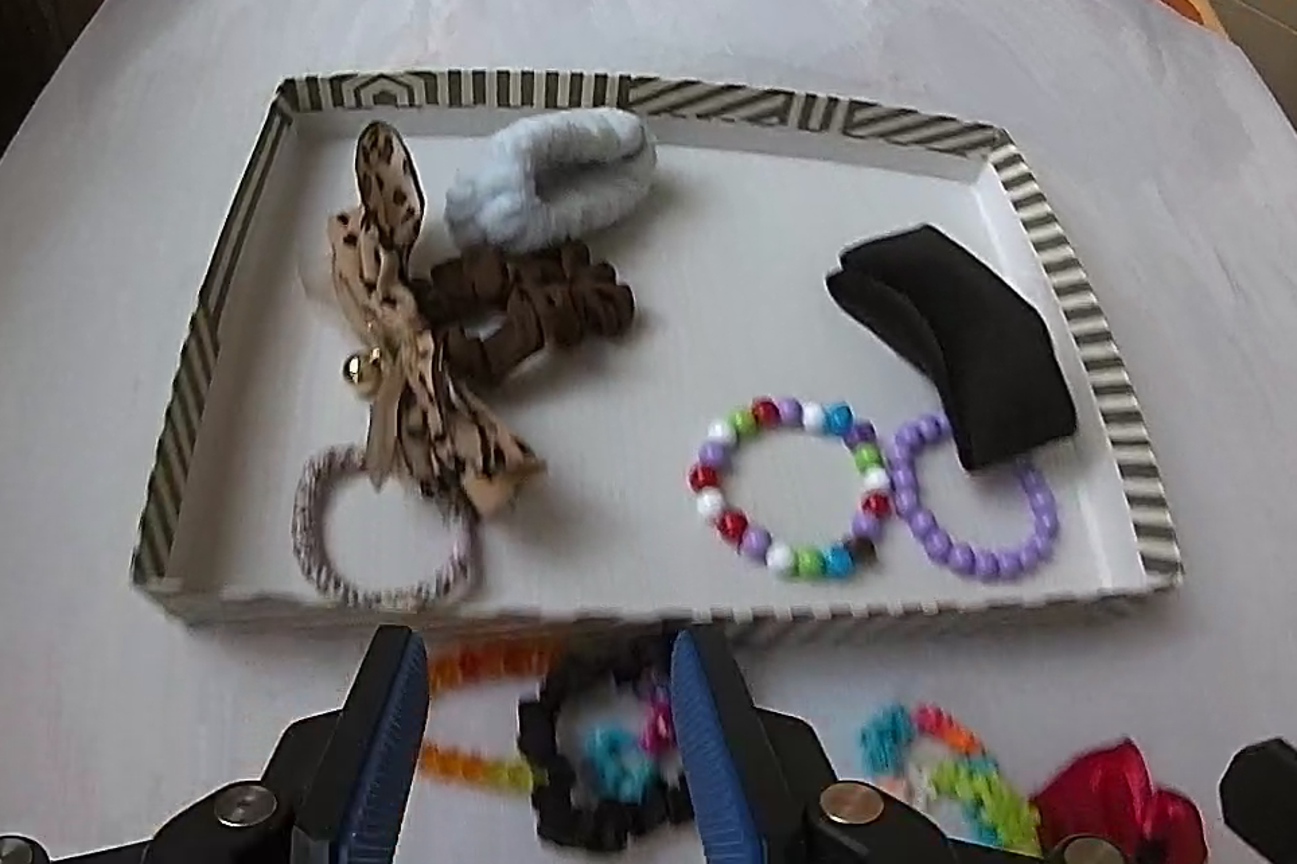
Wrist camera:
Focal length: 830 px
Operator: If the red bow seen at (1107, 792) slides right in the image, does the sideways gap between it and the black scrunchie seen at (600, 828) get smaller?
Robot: no
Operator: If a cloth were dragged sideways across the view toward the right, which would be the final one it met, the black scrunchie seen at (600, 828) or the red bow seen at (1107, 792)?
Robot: the red bow
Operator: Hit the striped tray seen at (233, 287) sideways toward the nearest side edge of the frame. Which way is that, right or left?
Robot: left
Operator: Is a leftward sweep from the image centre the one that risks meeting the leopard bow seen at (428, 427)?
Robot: yes
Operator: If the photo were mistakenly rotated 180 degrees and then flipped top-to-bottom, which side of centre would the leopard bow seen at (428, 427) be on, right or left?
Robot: right
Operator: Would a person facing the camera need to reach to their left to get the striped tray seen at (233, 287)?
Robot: no
